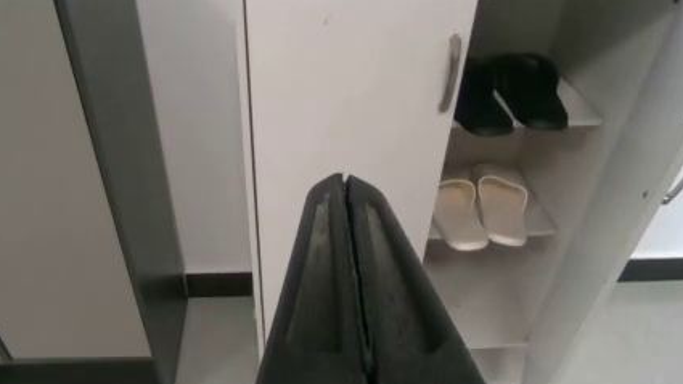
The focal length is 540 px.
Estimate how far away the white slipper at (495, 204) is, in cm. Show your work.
Physical size ≈ 7.8 cm
Edge pixels: (479, 204), (526, 204)
Size in pixels = 526 − 479 = 47 px
Depth = focal length × physical size / size in pixels = 540 × 7.8 / 47 = 89.6 cm
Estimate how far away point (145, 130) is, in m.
0.84
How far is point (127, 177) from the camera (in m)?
0.75
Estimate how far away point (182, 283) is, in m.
1.14
